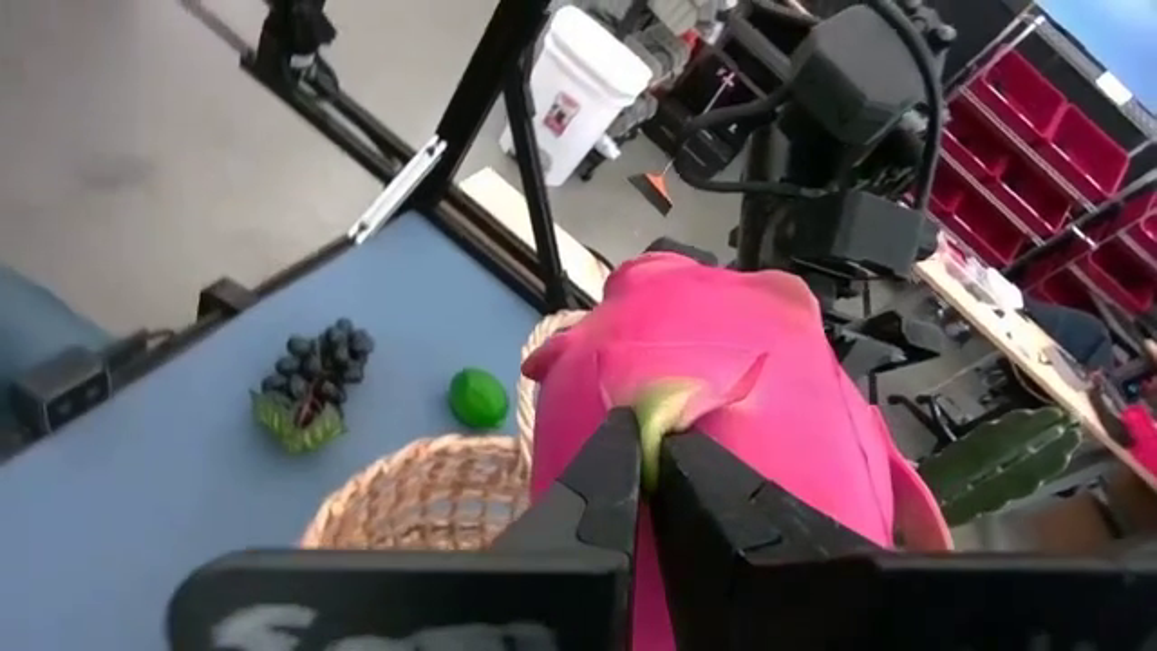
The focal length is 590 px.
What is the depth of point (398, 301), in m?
0.633
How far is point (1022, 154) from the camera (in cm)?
348.3
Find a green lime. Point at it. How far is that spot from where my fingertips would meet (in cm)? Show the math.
Where the fingertips would meet: at (637, 428), depth ≈ 10.9 cm
Green lime: at (479, 404), depth ≈ 57.0 cm
Forward = object depth - fingertip depth = 57.0 - 10.9 = 46.1 cm
Right of the fingertips ≈ -10.9 cm
Down from the fingertips ≈ 5.5 cm
Total distance = √(forward² + right² + down²) = √(46.1² + (-10.9)² + 5.5²) = 47.7 cm
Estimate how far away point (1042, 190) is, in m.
3.560
